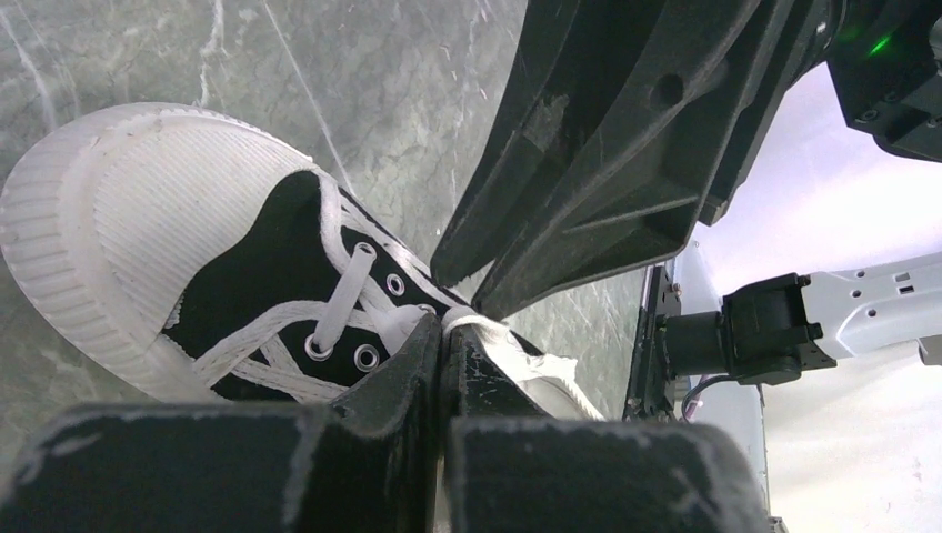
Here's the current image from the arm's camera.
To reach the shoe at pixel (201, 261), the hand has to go left.
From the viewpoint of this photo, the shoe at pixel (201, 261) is 131 millimetres away.
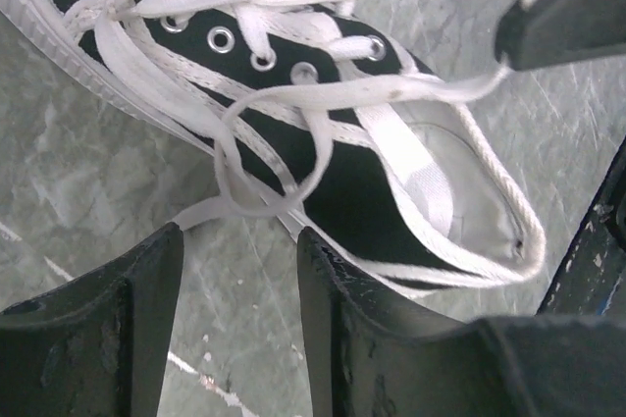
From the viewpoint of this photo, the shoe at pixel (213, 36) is 134 millimetres away.
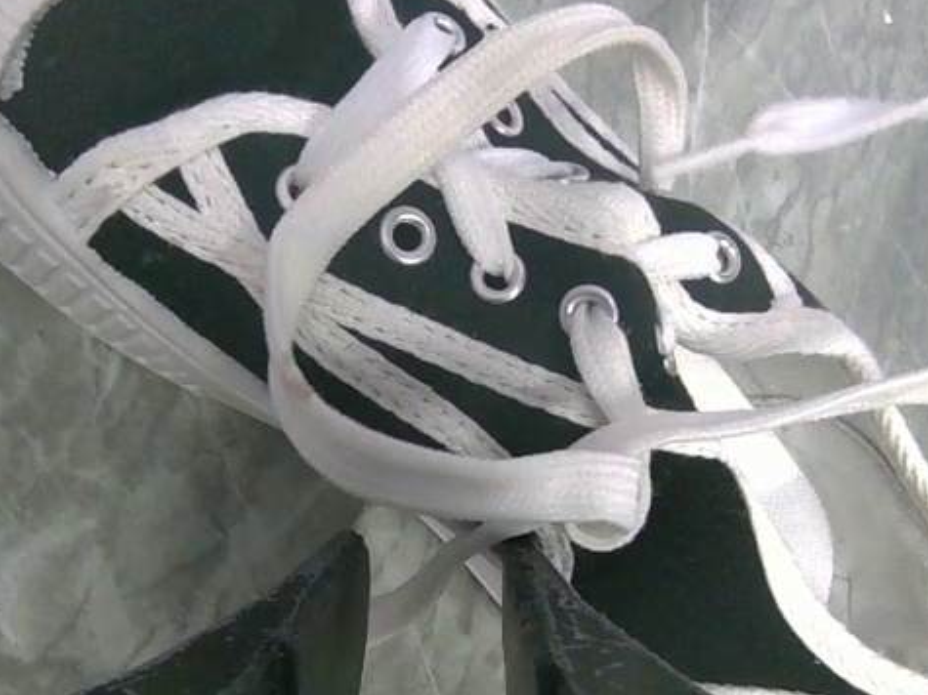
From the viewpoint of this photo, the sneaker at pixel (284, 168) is 117 millimetres away.
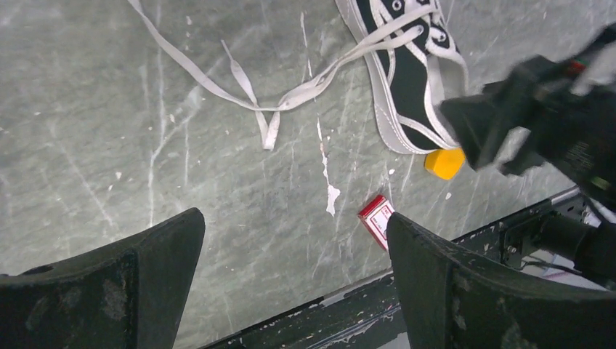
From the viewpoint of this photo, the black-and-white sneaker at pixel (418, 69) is 272 millimetres away.
